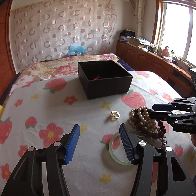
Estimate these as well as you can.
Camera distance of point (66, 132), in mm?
about 164 millimetres
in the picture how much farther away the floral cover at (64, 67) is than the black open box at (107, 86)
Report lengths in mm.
about 808 millimetres
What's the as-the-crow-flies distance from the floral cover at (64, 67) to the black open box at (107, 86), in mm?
about 978 millimetres
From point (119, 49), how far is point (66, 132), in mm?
about 2292 millimetres
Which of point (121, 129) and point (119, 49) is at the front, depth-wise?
point (121, 129)
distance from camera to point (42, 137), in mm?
about 149 millimetres
